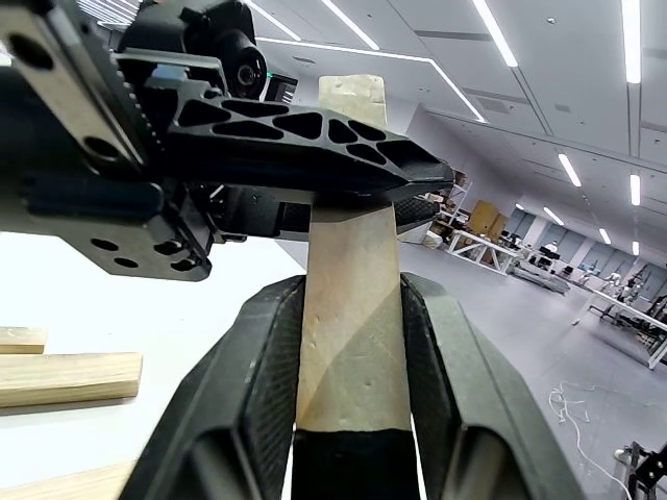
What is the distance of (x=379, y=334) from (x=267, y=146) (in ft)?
0.199

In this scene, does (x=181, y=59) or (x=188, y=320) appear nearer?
(x=181, y=59)

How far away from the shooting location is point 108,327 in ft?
1.110

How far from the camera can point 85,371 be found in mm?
261

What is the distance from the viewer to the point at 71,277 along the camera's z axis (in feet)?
1.260

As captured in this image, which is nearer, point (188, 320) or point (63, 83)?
point (63, 83)

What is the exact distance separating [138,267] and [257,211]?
0.055 metres

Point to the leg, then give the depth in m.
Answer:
(351,311), 0.090 m

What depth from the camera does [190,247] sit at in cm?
10.6

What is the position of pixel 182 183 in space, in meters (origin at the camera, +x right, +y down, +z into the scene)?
(-0.049, -0.024, 0.094)

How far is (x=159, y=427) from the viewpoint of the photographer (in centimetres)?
5.4

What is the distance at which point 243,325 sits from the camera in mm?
70

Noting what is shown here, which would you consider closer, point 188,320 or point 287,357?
point 287,357

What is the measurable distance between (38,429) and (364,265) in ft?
0.942

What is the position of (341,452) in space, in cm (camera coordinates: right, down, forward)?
(-0.1, 4.5, 7.5)

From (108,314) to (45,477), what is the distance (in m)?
0.190

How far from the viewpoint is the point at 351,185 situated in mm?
96

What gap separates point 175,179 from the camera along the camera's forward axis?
91 millimetres
